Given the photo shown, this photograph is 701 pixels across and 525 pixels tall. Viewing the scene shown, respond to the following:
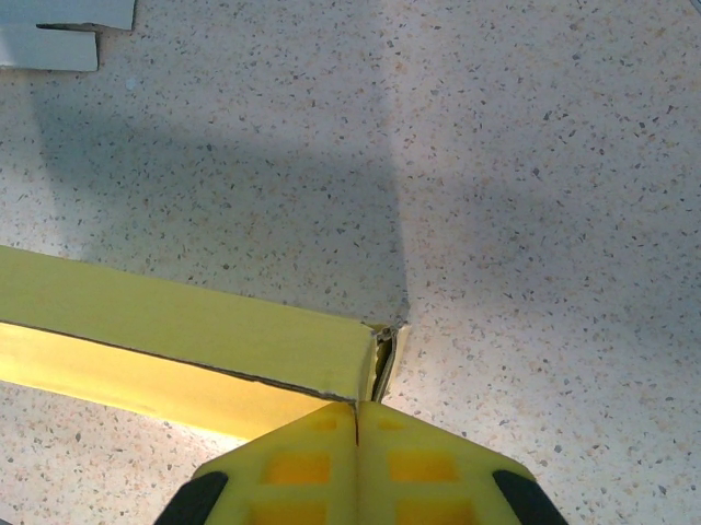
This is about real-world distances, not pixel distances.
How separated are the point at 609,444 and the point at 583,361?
42 mm

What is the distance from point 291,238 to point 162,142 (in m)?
0.105

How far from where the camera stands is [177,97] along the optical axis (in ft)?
0.876

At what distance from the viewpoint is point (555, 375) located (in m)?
0.219

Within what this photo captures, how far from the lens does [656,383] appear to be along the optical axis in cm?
21.1

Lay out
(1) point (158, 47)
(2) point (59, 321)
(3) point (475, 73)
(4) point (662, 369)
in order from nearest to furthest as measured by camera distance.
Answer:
(2) point (59, 321) < (4) point (662, 369) < (3) point (475, 73) < (1) point (158, 47)

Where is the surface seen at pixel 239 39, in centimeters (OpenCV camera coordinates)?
(-7.0, -14.1, 26.4)

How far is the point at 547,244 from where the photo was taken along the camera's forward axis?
0.225 m

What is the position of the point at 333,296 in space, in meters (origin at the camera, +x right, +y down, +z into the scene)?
(-0.010, 0.017, 0.240)

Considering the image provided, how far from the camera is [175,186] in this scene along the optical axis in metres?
0.261

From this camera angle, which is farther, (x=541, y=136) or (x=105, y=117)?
(x=105, y=117)

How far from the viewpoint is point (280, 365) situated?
0.307 ft

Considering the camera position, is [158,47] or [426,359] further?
[158,47]

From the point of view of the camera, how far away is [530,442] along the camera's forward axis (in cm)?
21.7

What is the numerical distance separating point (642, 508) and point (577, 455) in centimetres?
3.7

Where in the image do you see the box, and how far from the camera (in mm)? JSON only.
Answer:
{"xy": [164, 317], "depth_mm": 106}

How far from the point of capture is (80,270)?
0.123 meters

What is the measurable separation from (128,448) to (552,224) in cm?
27.2
